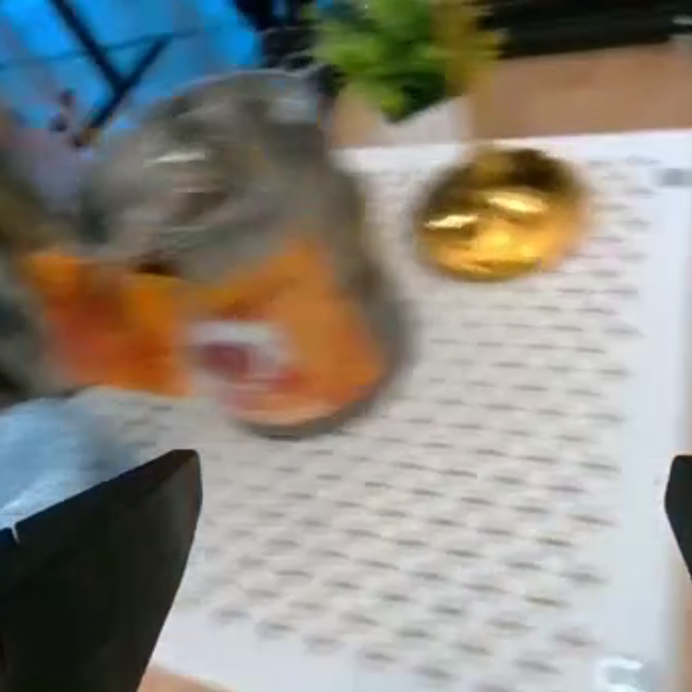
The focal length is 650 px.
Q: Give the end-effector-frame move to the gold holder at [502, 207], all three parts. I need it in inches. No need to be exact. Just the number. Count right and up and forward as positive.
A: (1, 1, 6)
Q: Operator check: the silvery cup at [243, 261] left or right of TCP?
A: left
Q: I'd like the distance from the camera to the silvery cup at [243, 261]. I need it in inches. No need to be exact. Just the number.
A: 6
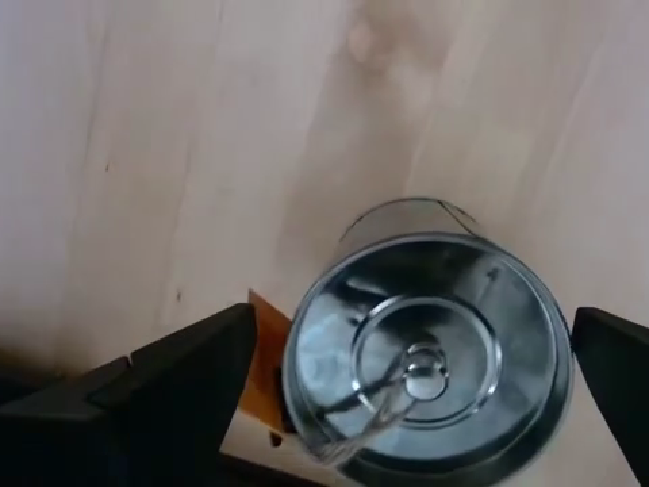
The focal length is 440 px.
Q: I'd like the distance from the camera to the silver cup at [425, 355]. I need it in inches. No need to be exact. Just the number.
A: 4
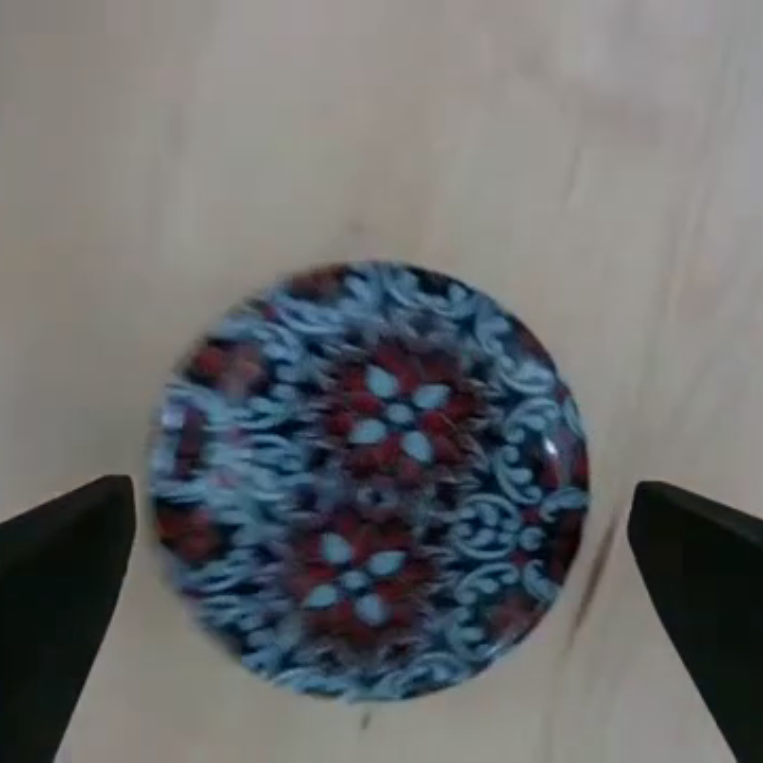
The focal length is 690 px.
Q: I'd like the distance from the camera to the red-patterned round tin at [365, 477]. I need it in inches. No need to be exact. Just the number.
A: 4
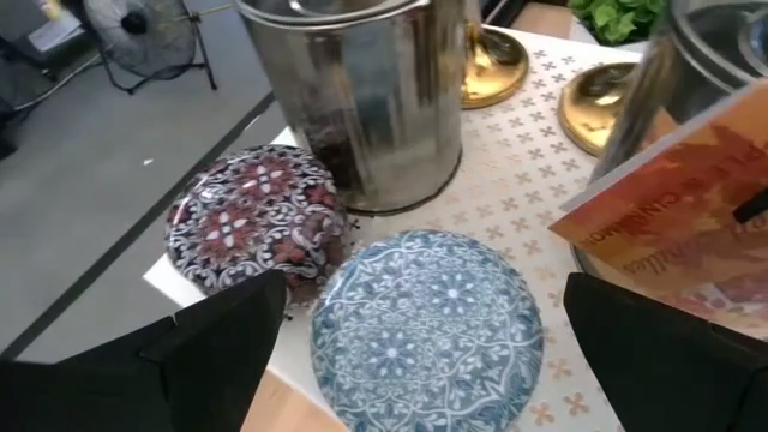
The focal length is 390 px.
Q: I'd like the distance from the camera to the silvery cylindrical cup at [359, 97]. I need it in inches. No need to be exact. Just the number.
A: 5
